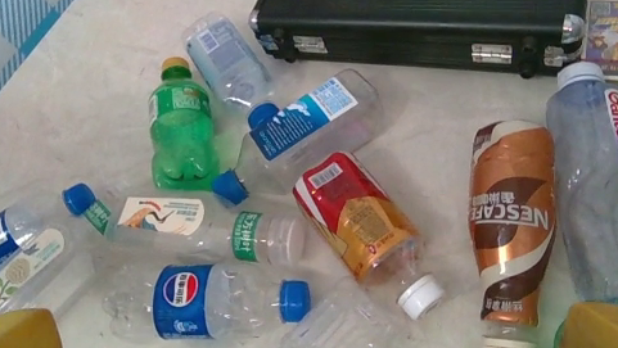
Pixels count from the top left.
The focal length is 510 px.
If the white-capped bottle @ [185, 225]'s image x-coordinate (increasing rightward) were mistakenly reported using the cap @ [425, 293]'s, would the value be too large or too small?
Too large
If this photo were rotated 180 degrees, which would then sit nearer the top edge, the green bottle @ [185, 161] or the white-capped bottle @ [185, 225]?
The white-capped bottle
If the green bottle @ [185, 161] tows the cap @ [425, 293] behind it, which way is the pair heading in the image, left or right?
Left
If a pan meant to centre the white-capped bottle @ [185, 225] went the wrong way, which edge of the view would the white-capped bottle @ [185, 225] drift toward, right or left?
Left
